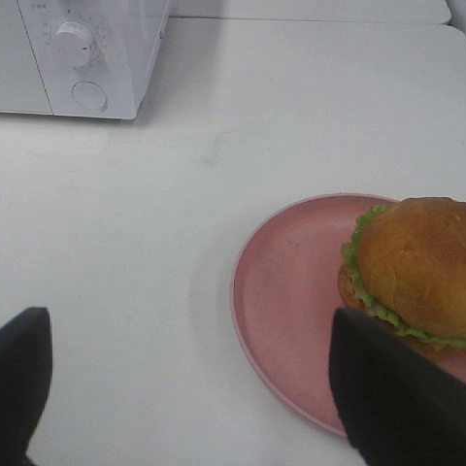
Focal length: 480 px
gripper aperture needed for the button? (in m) 0.037 m.
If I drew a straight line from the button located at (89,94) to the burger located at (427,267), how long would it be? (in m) 0.358 m.
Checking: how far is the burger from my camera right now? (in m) 0.309 m.
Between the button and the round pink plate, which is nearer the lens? The round pink plate.
